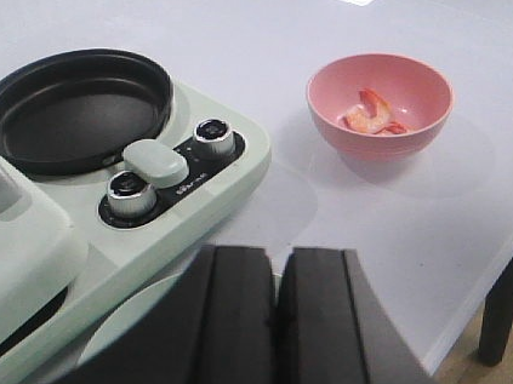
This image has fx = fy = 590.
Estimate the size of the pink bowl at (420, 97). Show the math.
Physical span ≈ 12.7 cm
Opposite edges: (309, 107), (451, 107)
Span in the image = 451 − 309 = 142 px
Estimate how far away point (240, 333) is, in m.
0.09
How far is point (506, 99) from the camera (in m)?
0.63
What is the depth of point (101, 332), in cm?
41.0
